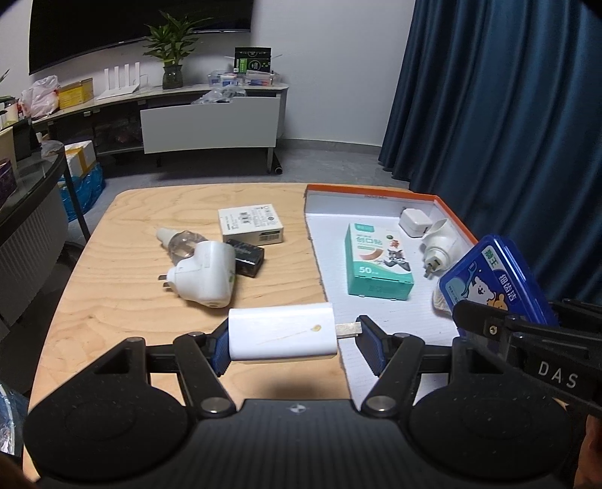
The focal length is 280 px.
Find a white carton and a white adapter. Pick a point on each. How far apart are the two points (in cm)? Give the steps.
White carton: at (254, 225), depth ≈ 34.6 cm
White adapter: at (203, 279), depth ≈ 24.3 cm
Difference across the image ≈ 6.7 cm
Depth difference = 34.6 − 24.3 = 10.3 cm
Distance = √(difference across the image² + depth difference²) = √(6.7² + 10.3²) = 12.3 cm
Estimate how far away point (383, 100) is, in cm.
153.4
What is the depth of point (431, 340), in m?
0.268
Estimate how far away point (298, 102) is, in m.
1.492
